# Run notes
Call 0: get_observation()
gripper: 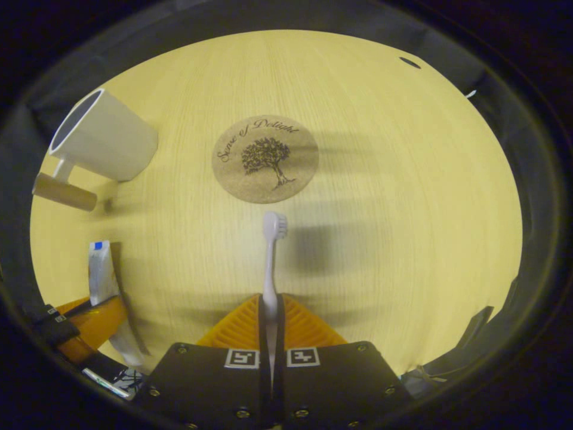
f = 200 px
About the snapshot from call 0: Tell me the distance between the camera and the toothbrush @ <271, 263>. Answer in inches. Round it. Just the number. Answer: 6
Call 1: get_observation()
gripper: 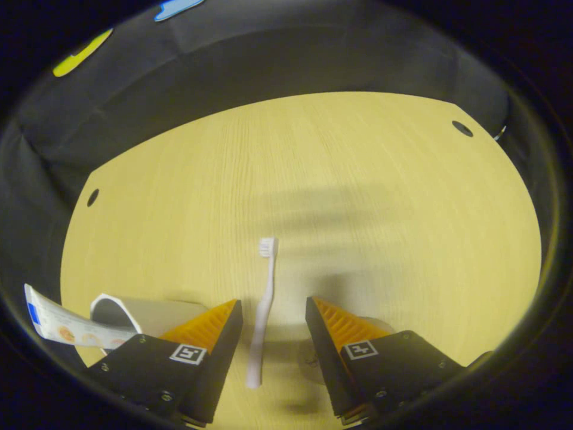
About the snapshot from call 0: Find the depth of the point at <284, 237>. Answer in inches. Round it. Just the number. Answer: 6
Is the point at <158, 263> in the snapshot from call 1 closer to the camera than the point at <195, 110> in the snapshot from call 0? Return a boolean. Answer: false
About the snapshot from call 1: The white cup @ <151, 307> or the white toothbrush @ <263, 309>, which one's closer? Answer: white cup
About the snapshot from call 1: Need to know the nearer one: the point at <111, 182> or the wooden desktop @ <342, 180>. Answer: wooden desktop @ <342, 180>
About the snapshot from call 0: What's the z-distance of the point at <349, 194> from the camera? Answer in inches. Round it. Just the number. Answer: 6
